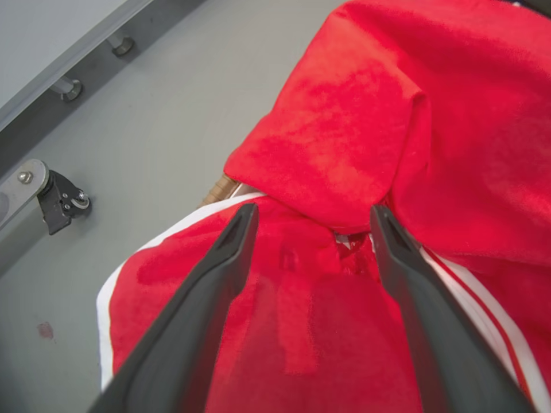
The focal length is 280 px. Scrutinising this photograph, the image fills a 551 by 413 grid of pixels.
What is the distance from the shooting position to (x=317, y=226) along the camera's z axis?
0.203 metres

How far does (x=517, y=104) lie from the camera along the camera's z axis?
5.33 inches

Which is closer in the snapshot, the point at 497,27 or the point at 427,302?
the point at 427,302

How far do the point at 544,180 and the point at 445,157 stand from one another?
5.5 centimetres

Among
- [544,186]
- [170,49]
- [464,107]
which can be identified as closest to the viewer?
[544,186]

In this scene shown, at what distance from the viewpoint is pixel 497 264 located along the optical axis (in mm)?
166

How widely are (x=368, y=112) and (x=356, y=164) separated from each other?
0.111 ft

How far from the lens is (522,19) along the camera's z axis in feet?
0.470

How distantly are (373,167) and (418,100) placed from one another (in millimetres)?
50

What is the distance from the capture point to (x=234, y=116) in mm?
391

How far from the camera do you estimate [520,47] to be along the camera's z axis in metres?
0.130

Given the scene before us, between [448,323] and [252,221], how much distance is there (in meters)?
0.065

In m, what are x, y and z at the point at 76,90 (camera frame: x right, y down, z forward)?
(-0.295, -0.174, 0.437)

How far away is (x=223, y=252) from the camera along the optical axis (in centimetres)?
8.6

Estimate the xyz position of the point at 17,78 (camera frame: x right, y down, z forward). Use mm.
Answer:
(-315, -156, 357)

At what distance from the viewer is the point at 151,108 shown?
1.408 feet

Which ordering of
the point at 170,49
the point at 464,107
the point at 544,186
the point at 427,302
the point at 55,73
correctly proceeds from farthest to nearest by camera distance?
the point at 170,49 → the point at 55,73 → the point at 464,107 → the point at 544,186 → the point at 427,302

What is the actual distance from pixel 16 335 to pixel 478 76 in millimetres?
569

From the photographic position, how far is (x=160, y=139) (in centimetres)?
41.0

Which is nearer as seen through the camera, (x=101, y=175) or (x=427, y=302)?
(x=427, y=302)

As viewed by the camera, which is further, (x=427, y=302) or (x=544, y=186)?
(x=544, y=186)

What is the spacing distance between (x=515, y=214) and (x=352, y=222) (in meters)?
0.096

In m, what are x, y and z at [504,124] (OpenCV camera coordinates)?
(0.130, -0.047, 0.143)
